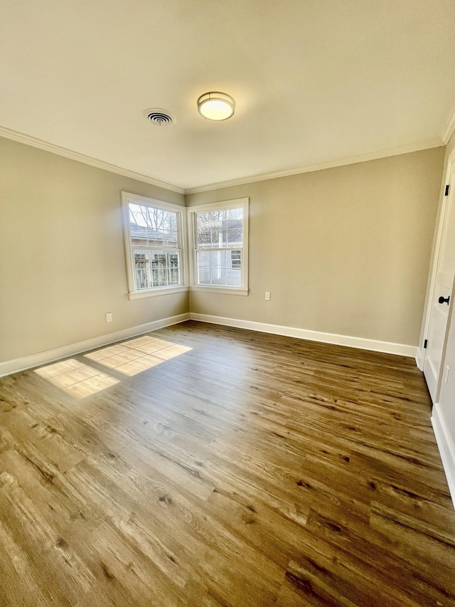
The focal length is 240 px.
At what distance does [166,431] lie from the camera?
1.76 metres

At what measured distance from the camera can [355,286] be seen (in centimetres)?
323

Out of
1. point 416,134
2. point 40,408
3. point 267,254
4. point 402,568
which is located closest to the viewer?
point 402,568

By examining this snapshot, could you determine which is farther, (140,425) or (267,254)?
(267,254)

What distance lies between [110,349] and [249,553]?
2902 millimetres

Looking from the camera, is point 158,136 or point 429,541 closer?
point 429,541

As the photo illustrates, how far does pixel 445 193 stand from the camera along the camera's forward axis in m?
2.41

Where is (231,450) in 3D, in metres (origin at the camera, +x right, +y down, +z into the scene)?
(0.03, 0.96, 1.59)

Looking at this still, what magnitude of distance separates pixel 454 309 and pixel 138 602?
2252mm

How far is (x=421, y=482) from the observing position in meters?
1.35

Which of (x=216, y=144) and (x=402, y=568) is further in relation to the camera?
(x=216, y=144)

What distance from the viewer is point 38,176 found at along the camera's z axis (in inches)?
106

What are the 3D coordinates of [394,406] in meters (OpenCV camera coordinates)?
(1.42, 0.88, 2.05)

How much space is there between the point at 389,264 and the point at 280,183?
6.21 feet

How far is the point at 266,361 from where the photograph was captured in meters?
2.95

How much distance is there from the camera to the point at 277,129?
2381 millimetres

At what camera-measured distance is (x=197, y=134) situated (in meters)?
2.48

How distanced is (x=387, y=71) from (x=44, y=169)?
3336 mm

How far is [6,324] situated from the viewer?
256 centimetres

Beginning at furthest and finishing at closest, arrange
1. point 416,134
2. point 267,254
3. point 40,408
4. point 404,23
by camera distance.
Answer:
point 267,254, point 416,134, point 40,408, point 404,23

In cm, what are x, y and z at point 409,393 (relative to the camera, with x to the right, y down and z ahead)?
(168, 84, 224)

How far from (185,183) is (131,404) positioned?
3.65 metres

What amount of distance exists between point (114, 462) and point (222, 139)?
3013 millimetres
